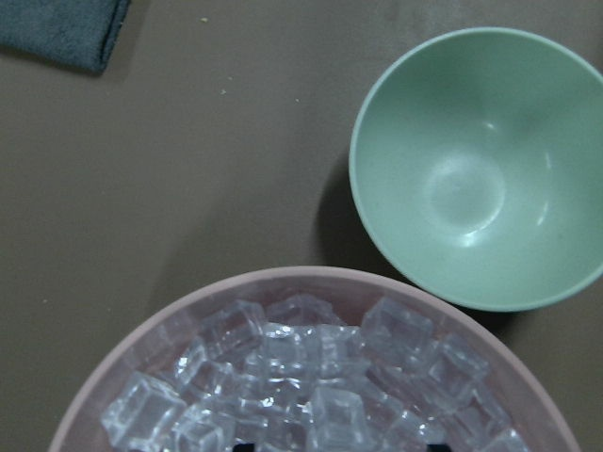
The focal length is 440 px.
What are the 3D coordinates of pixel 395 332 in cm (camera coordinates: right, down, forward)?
(3.8, 4.4, 17.7)

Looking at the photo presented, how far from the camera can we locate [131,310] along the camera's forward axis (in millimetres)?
259

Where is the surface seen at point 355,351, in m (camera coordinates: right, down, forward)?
(0.022, 0.054, 0.184)

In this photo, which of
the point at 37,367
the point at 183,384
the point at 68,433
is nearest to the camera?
the point at 68,433

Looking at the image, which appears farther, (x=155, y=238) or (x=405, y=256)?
(x=155, y=238)

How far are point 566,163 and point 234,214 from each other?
0.608 ft

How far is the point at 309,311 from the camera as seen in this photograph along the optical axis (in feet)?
0.610

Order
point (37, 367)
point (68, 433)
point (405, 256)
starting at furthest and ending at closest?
point (37, 367)
point (405, 256)
point (68, 433)

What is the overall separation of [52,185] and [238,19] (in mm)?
157

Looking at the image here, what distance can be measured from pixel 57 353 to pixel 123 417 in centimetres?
11.5

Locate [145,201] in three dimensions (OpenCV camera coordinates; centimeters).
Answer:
(-9.6, -1.4, 26.7)

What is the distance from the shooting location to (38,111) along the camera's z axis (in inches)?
10.87

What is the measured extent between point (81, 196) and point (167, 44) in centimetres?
11.0

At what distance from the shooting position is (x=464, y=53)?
220 millimetres

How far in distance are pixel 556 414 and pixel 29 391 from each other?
10.72 inches

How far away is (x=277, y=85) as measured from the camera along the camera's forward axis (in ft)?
0.893

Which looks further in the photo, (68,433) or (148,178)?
(148,178)

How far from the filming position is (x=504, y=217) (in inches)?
9.78

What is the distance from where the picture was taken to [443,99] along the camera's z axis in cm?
24.2

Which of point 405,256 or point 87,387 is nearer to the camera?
point 87,387

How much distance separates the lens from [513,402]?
16.2 cm

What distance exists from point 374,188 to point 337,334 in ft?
0.281

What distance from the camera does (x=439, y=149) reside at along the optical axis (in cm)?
25.5
